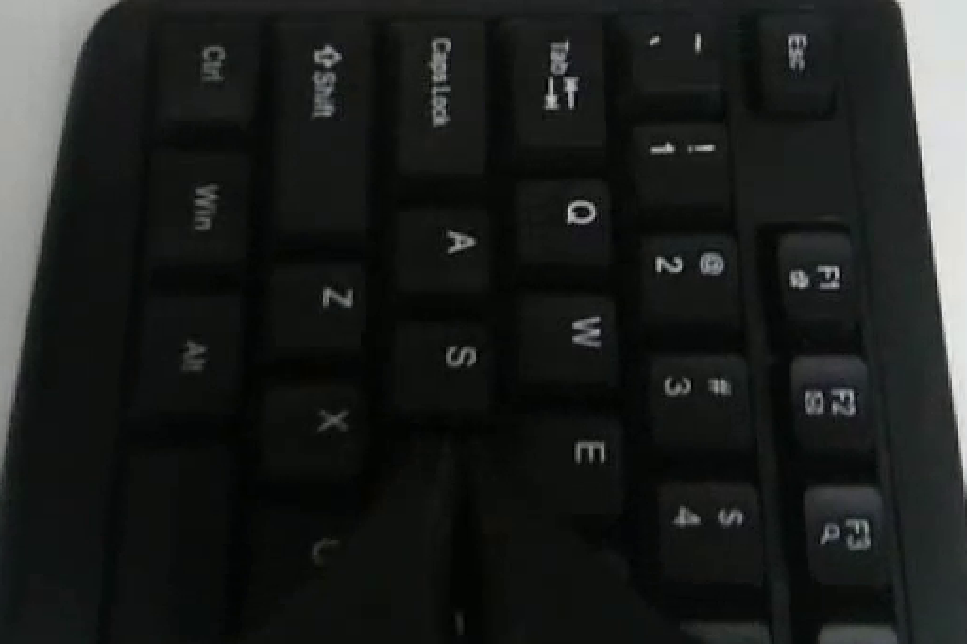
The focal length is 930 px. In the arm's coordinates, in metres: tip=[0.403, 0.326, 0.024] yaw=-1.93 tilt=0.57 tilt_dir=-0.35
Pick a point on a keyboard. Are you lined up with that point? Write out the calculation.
Keyboard: pixel (605, 237)
Spot straight below the gripper: (460, 549)
Error right in the image ≈ 0.022 m
Error up in the image ≈ 0.047 m
Image right, in the arm's axes = (cos(yaw), sin(yaw)) = (cos(-1.93), sin(-1.93)) = (-0.352, -0.936)
Image up, in the arm's axes = (-sin(yaw), cos(yaw)) = (0.936, -0.352)
Move = error right × image right + error up × image up = 0.022 × (-0.352, -0.936) + 0.047 × (0.936, -0.352) = (0.036, -0.037) m
Goal = tip + move = (0.403, 0.326) + (0.036, -0.037) = (0.439, 0.289) m
Length of the move = √(0.036² + (-0.037)²) = 0.052 m
Lined up (within 0.02 m)? 0.052 ≥ 0.02, so no
